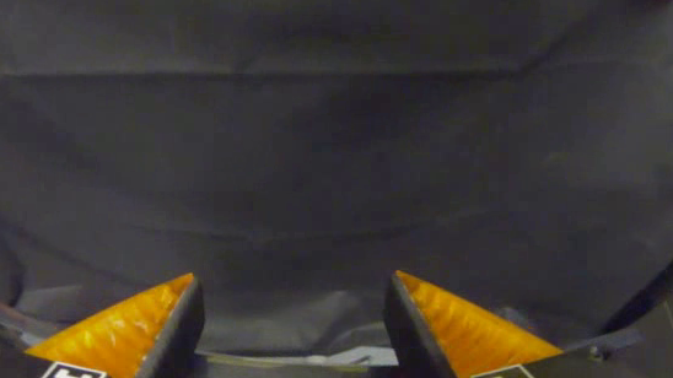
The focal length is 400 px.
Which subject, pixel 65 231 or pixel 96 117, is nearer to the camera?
pixel 96 117

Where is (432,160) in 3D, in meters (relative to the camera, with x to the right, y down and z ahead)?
(0.118, -0.038, 0.474)

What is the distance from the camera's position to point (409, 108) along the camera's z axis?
406mm

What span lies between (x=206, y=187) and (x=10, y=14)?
0.332 meters

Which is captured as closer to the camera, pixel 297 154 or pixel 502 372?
pixel 502 372

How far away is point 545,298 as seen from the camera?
34.50 inches

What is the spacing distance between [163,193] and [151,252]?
180 millimetres

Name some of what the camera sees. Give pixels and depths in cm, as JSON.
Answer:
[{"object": "black cloth wall", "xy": [292, 146], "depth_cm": 43.3}]

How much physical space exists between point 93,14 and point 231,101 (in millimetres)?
171

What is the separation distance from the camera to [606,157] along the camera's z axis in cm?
52.0

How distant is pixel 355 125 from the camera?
416 millimetres

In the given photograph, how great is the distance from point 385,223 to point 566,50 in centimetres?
36.0

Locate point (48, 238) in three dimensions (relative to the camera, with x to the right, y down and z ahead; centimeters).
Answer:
(-50.3, 12.8, 56.4)

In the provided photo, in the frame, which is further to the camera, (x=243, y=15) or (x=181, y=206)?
(x=181, y=206)

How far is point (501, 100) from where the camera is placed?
1.347 feet

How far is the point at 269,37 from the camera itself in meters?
0.323

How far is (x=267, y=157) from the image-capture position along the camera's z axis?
0.442m

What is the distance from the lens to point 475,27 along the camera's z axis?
33.3 centimetres
